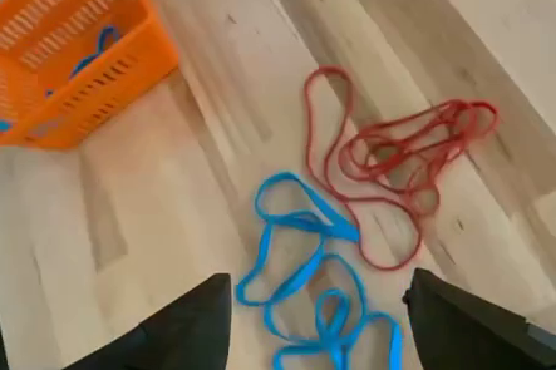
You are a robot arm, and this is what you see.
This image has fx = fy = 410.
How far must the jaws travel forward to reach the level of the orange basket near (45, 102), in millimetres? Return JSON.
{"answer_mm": 188}
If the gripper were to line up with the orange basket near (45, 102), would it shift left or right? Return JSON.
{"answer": "left"}
